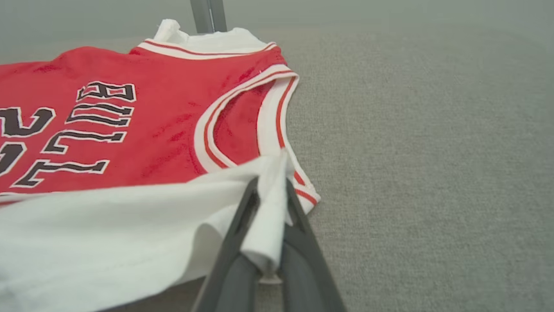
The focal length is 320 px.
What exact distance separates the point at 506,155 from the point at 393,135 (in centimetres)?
7.8

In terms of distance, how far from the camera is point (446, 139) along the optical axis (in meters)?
0.24

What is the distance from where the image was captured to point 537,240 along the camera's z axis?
7.22 inches

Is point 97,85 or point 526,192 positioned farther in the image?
point 97,85

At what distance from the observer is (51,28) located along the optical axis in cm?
72.6

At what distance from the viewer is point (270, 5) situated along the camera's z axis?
684 millimetres

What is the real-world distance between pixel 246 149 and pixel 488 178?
163mm

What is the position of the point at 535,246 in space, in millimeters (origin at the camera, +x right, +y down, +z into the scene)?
(144, 51, 181)

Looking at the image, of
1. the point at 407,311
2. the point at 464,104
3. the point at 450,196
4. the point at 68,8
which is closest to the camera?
the point at 407,311

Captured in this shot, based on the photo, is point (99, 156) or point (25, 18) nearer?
point (99, 156)

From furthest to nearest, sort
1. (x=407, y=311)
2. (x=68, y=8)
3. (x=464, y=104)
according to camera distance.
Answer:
(x=68, y=8)
(x=464, y=104)
(x=407, y=311)

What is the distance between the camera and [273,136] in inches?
9.49

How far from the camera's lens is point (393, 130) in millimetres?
249

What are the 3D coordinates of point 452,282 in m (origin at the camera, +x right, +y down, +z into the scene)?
(0.091, 0.065, 0.167)

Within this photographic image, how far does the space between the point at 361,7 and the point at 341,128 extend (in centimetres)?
52.9

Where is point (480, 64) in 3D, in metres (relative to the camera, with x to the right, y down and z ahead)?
(0.207, -0.093, 0.331)

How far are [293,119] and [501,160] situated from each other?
15.0 centimetres

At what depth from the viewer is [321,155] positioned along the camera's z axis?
0.23m

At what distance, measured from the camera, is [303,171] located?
0.720ft

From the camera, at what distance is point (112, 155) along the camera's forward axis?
0.22 m

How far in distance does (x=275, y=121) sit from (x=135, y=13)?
2.057 ft

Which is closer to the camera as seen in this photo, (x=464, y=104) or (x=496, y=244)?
(x=496, y=244)

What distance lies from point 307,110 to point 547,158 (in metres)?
0.17
